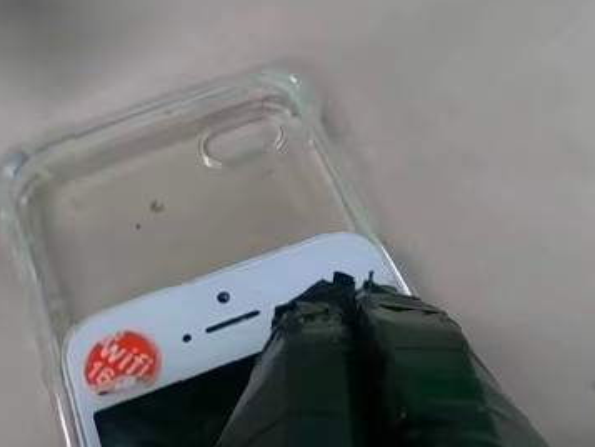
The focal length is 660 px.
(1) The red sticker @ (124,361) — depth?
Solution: 10.1cm
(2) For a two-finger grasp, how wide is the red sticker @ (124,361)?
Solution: 1.2cm
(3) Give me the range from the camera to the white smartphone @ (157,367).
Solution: 10.1cm
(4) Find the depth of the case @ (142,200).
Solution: 11.7cm
